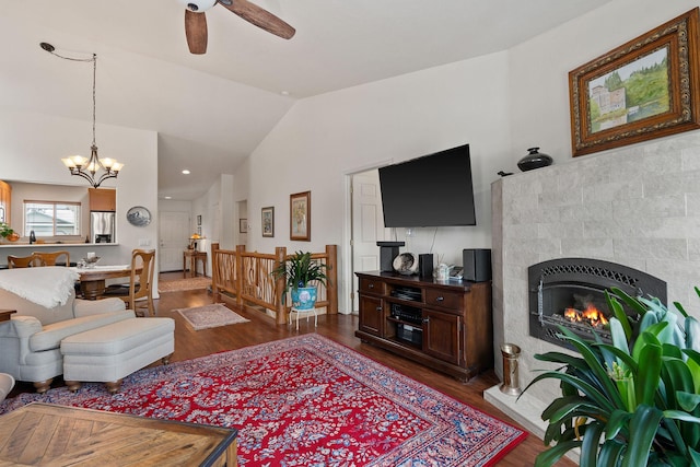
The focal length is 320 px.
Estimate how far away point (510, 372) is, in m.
2.27
